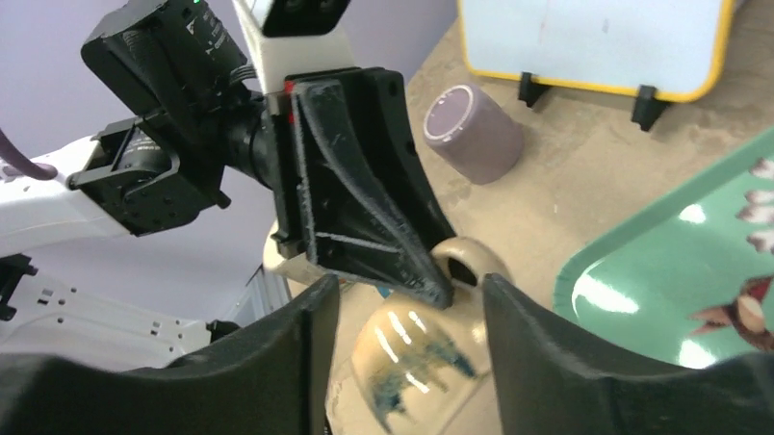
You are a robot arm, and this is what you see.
Operator: Need to know: does aligning with the handle require a leftward move of the jaws?
Robot: No
Operator: Tell me the sideways offset of the cream glazed mug relative to the end effector. Answer in cm. Tell me briefly.
Robot: 0.4 centimetres right or so.
Operator: How far forward along the tool axis does the handle sit relative to the gripper's fingertips? Answer in cm. Tell me briefly.
Robot: Something like 3.5 centimetres.
